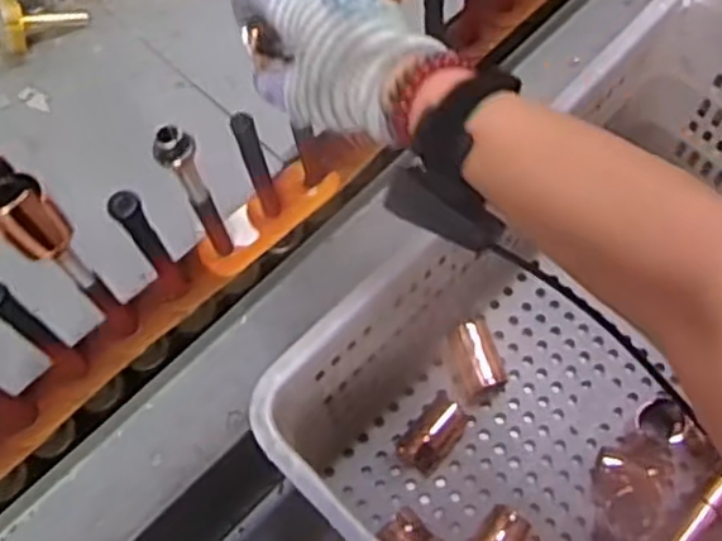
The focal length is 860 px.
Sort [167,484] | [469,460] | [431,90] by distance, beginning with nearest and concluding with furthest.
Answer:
[431,90] < [167,484] < [469,460]

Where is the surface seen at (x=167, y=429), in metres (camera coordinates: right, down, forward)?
(-0.160, 0.132, 0.717)

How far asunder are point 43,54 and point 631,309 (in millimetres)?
703

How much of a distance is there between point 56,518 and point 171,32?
0.477 m

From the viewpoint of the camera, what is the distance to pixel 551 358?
35.48 inches

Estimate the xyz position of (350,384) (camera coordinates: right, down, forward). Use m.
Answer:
(-0.009, 0.098, 0.735)

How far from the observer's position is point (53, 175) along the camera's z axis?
33.70 inches

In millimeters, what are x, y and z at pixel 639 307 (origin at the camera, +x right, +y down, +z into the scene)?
(129, 17, 392)

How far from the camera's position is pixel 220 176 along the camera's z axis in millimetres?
869

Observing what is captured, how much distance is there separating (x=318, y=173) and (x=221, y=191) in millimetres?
141

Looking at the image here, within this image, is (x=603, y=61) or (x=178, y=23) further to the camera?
(x=178, y=23)

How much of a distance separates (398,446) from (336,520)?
0.304 metres

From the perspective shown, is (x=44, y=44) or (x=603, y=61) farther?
(x=44, y=44)

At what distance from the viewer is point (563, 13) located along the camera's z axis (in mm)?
900

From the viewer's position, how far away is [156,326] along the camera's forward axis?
0.734 metres

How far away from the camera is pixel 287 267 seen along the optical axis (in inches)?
30.76

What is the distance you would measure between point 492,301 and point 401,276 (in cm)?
28.0

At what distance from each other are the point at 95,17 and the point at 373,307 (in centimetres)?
46.7

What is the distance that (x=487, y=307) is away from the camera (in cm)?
91.8

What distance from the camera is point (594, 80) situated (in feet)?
2.257

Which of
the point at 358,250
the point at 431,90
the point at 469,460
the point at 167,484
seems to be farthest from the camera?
the point at 469,460

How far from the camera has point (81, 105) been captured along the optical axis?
0.864 m

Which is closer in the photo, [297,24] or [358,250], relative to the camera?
[297,24]
